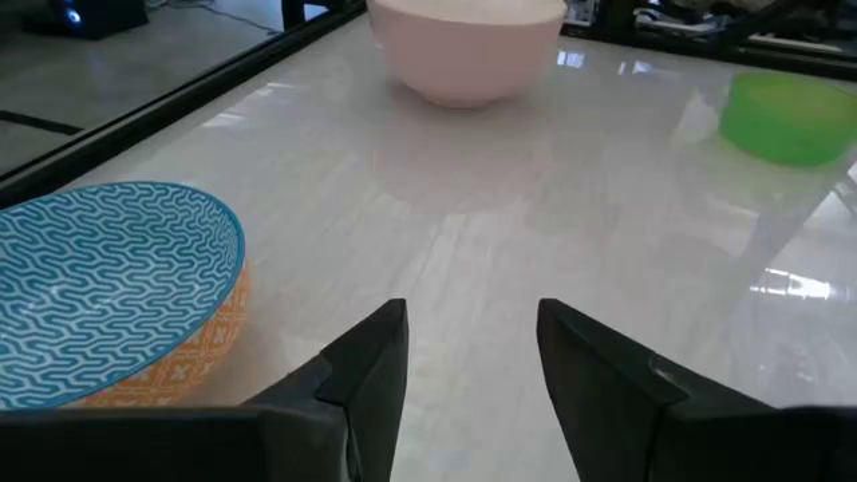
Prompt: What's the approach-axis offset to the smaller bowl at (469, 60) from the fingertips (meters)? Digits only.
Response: 0.305

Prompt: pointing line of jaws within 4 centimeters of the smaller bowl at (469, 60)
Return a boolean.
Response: false

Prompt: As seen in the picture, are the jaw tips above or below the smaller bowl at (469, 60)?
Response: below

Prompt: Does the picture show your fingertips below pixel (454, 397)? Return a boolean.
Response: false

